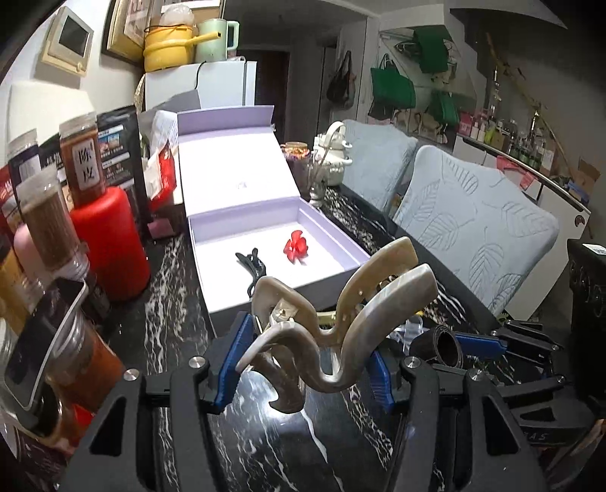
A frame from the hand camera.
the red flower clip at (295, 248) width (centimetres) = 4.4
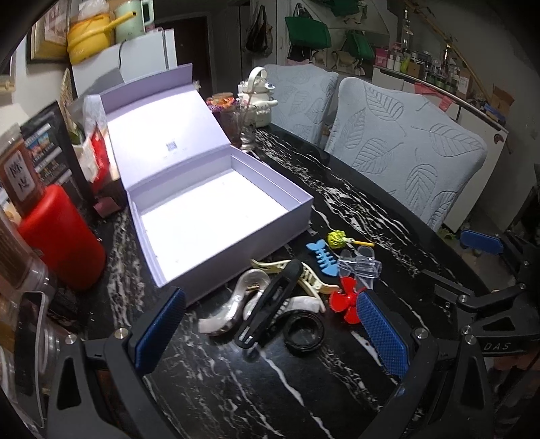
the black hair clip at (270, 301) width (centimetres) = 2.1
